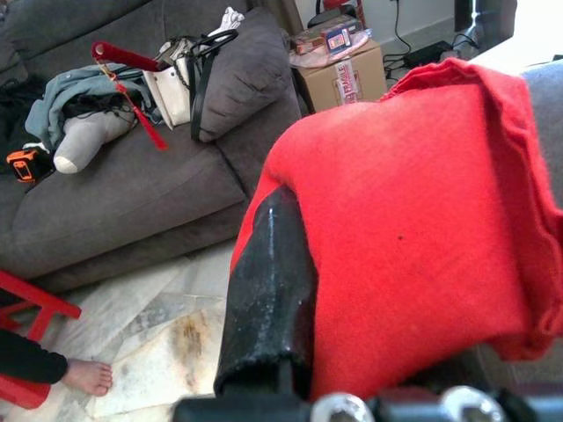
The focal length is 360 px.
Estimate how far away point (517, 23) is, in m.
0.878
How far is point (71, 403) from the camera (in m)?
0.993
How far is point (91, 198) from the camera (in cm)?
96.8
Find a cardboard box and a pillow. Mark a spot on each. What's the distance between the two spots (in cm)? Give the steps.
Cardboard box: at (329, 87), depth ≈ 100.7 cm
Pillow: at (251, 72), depth ≈ 77.9 cm
Difference across the image ≈ 20.8 cm
Depth difference = 100.7 − 77.9 = 22.8 cm
Distance = √(difference across the image² + depth difference²) = √(20.8² + 22.8²) = 30.9 cm
